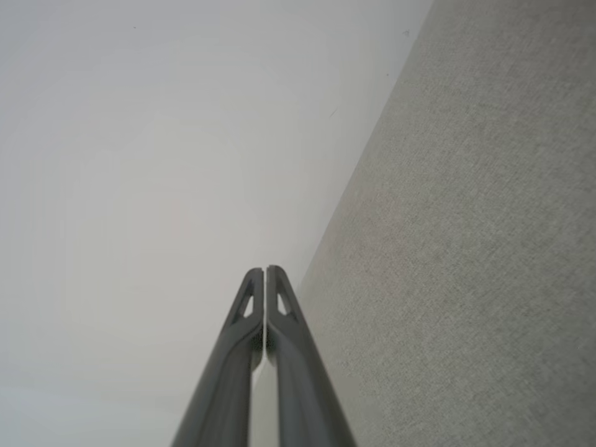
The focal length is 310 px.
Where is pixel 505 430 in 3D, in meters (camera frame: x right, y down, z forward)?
(0.100, 0.100, 0.149)

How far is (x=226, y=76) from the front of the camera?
0.539 metres

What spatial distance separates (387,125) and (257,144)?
31.5 cm

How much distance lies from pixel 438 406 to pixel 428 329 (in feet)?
0.148

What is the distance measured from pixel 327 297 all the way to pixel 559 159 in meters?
0.244

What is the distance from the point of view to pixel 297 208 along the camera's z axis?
0.664 m

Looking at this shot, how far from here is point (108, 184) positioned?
568mm

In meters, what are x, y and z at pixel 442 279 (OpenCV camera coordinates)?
(0.091, 0.036, 0.204)

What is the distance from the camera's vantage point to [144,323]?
2.359 ft

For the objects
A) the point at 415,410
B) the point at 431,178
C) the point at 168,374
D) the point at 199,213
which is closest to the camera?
the point at 415,410

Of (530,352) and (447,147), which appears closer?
(530,352)

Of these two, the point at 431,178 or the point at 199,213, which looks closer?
the point at 431,178

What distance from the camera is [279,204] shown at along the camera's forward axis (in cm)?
65.2

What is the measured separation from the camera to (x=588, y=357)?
131 millimetres

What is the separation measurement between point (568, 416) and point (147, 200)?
64.0 cm

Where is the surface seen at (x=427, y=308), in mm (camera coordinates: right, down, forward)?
(84, 56, 209)

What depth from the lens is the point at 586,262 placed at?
0.460 feet

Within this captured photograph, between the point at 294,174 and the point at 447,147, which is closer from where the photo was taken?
the point at 447,147

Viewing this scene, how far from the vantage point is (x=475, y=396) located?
16.6 centimetres

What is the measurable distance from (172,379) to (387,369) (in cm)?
80.3

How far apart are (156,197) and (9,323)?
0.445 meters

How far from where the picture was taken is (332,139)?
0.616m

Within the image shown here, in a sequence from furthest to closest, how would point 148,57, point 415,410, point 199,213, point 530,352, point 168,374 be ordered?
point 168,374, point 199,213, point 148,57, point 415,410, point 530,352
